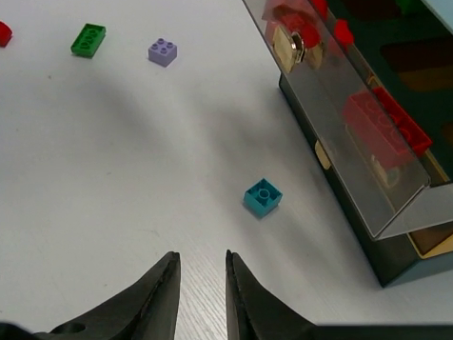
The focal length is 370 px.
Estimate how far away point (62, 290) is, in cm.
38.2
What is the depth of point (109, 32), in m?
0.596
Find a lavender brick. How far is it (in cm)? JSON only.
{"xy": [164, 51], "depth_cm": 55.5}
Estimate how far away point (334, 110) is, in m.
0.274
